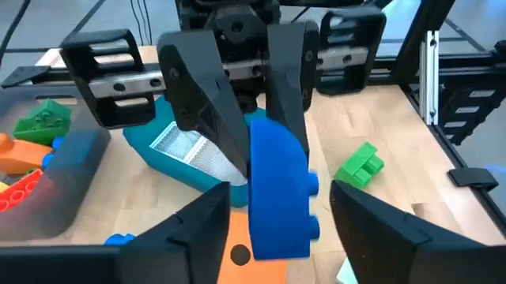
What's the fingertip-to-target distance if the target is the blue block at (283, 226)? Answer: roughly 2.7 cm
